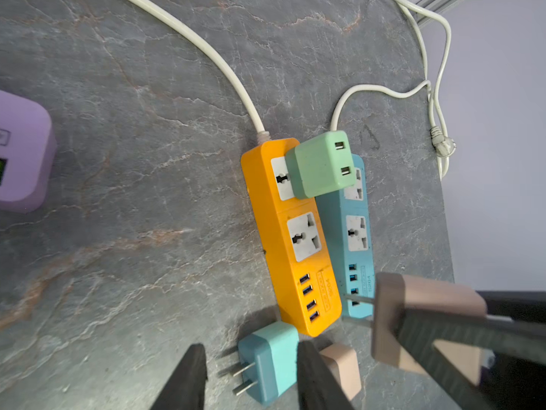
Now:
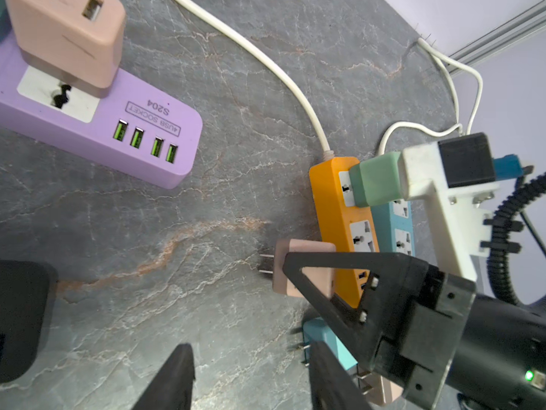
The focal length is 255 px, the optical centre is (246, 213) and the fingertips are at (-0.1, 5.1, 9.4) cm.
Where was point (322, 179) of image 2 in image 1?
[253, 170]
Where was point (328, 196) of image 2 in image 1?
[261, 189]
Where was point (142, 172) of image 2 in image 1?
out of view
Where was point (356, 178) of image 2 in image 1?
[293, 165]
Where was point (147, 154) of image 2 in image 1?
out of view
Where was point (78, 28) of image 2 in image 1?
out of view
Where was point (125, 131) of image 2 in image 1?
out of view
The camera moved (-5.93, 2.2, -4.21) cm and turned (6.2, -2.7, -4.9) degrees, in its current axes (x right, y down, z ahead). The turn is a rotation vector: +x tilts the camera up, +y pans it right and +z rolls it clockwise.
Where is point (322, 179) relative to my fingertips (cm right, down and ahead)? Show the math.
Same point in image 1: (253, 170)
Lens distortion: small
Corrected for the turn = (253, 170) rotated by (-6.2, 2.7, 4.9) degrees = (267, 199)
Shift in x = 267 − 322 = -55 px
Pixels from centre = 267 − 246 = 21 px
Depth = (focal length × move right − pixels from centre × move ahead) ÷ shift = (255 × (-5.93) − 21 × (-4.21)) ÷ (-55) = (-1512.15 − (-88.41)) ÷ (-55) = -1423.74 ÷ (-55) = 25.9 cm
Right of the camera ≈ 7.7 cm
Down from the camera ≈ -3.1 cm
Offset = (right, down, depth) − fingertips = (7.7, -3.1, 25.9) − (-0.1, 5.1, 9.4) = (7.8, -8.2, 16.5) cm
Between the fingers? no
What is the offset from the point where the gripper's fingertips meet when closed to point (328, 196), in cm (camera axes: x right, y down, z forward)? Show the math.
Same point in image 1: (261, 189)
Lens distortion: small
Corrected for the turn = (261, 189) rotated by (-6.2, 2.7, 4.9) degrees = (274, 218)
Shift in x = 274 − 328 = -54 px
Pixels from centre = 274 − 246 = 28 px
Depth = (focal length × move right − pixels from centre × move ahead) ÷ shift = (255 × (-5.93) − 28 × (-4.21)) ÷ (-54) = (-1512.15 − (-117.88)) ÷ (-54) = -1394.27 ÷ (-54) = 25.8 cm
Right of the camera = (x − centre x) × depth ÷ focal length = (328 − 246) × 25.8 ÷ 255 = 8.3 cm
Down from the camera = (y − centre y) × depth ÷ focal length = (196 − 213) × 25.8 ÷ 255 = -1.7 cm
Offset = (right, down, depth) − fingertips = (8.3, -1.7, 25.8) − (-0.1, 5.1, 9.4) = (8.4, -6.8, 16.4) cm
Between the fingers? no
